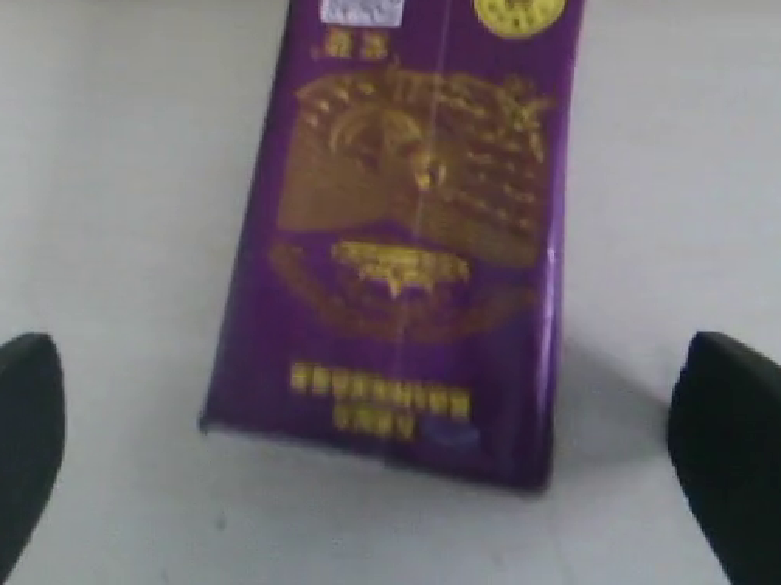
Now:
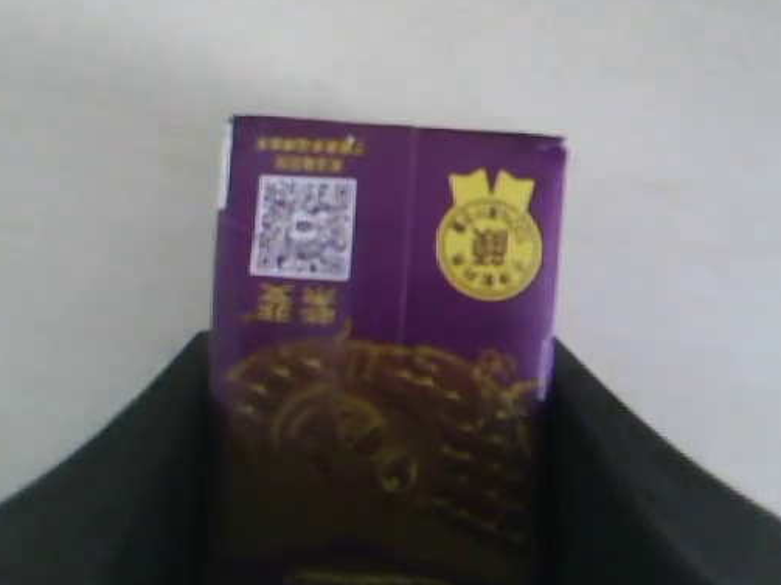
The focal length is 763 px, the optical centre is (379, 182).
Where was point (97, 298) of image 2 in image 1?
[152, 427]
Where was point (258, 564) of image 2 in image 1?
on the gripper
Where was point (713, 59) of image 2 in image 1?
[745, 108]
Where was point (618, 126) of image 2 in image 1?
[660, 186]
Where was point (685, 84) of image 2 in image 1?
[722, 136]
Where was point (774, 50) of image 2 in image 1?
out of view
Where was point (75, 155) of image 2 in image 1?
[129, 286]
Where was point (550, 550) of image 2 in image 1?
on the gripper
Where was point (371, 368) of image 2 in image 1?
moved
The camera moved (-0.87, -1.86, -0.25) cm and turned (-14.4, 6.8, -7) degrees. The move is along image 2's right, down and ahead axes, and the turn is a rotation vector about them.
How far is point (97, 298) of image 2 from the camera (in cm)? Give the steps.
In image 1: (152, 427)
Lens distortion: small
Corrected for the turn = (152, 427) rotated by (14.4, -6.8, 7) degrees = (44, 199)
Disparity in y = 199 − 298 = -99 px
Pixels from centre = 199 − 182 = 17 px
Depth = (focal length × move down − pixels from centre × move ahead) ÷ disparity = (763 × (-1.86) − 17 × (-0.25)) ÷ (-99) = (-1419.18 − (-4.25)) ÷ (-99) = -1414.93 ÷ (-99) = 14.3 cm
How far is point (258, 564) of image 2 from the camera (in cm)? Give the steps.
In image 1: it moves with the camera, so can't triangulate
Depth by eye ≈ 6.1 cm
